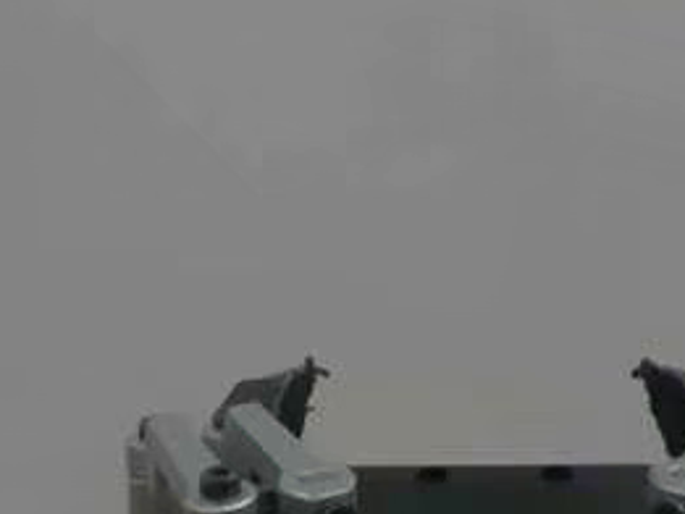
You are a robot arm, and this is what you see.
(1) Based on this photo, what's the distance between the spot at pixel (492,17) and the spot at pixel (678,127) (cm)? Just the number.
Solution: 14.5
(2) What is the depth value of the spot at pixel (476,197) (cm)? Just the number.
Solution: 57.3
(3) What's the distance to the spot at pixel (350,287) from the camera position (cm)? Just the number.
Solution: 59.0
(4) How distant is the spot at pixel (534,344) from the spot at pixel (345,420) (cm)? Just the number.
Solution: 13.9
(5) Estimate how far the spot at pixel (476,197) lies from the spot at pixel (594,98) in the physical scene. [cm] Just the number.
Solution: 10.3
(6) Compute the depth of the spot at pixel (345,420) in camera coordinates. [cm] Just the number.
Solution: 60.5
